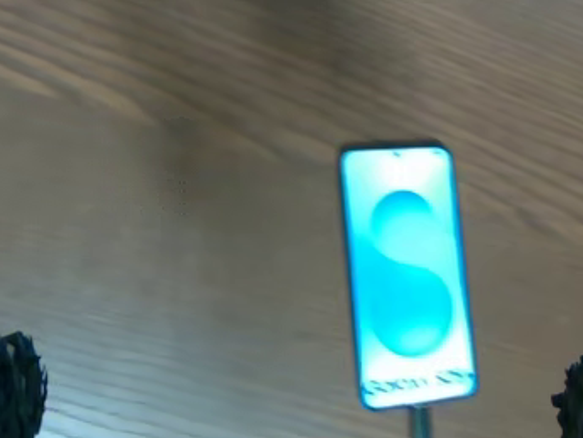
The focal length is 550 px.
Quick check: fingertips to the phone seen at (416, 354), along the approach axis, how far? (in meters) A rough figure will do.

About 0.18m.

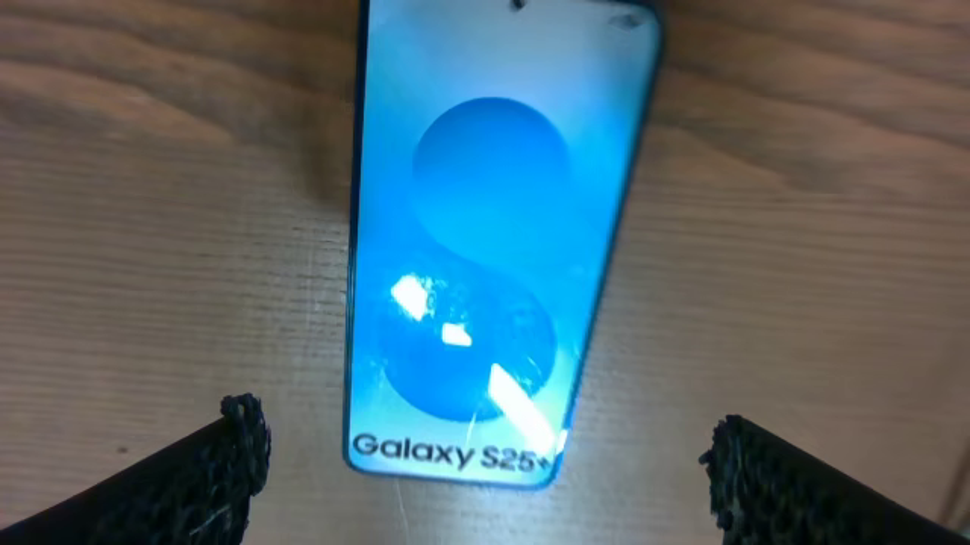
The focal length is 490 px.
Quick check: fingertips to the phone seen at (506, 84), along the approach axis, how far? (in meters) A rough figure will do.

About 0.06m.

